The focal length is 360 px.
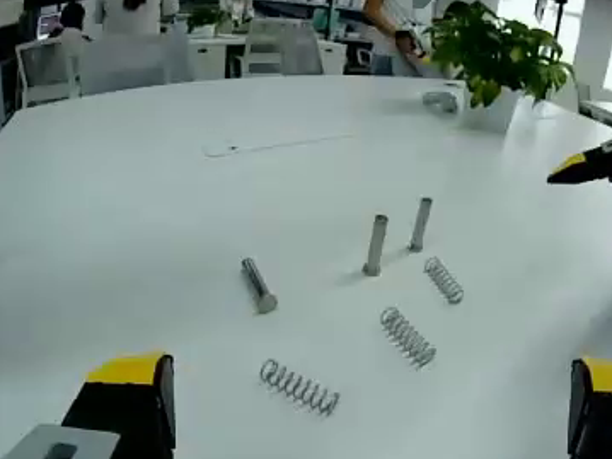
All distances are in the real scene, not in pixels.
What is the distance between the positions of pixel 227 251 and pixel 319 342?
136 mm

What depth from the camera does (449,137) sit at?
2.408 ft

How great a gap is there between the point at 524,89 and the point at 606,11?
5.020 metres

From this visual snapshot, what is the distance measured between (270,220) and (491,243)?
0.256m

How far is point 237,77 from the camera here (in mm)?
2943

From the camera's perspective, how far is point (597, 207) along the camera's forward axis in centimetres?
48.7

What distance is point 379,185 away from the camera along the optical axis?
0.494m

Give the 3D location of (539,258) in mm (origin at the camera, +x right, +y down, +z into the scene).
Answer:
(267, 39, 356)

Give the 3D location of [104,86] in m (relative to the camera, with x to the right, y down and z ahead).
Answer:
(-0.664, -0.422, 0.959)

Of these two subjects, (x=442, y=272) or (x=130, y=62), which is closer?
(x=442, y=272)

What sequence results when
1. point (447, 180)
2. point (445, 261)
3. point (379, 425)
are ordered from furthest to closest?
point (447, 180)
point (445, 261)
point (379, 425)

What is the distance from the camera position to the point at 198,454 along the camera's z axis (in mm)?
179

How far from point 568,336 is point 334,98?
0.849 metres

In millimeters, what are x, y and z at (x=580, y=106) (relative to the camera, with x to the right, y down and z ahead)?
(2555, -1144, 2541)

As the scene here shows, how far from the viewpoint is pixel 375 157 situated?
58.5 cm

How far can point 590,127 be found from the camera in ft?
3.944

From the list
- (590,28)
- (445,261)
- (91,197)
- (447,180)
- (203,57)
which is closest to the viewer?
(445,261)

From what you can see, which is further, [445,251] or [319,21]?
[319,21]

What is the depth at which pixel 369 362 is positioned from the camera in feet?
0.807

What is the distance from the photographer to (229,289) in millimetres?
304

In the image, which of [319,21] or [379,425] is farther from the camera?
[319,21]

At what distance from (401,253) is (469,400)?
176mm

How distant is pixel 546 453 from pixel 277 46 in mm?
3002
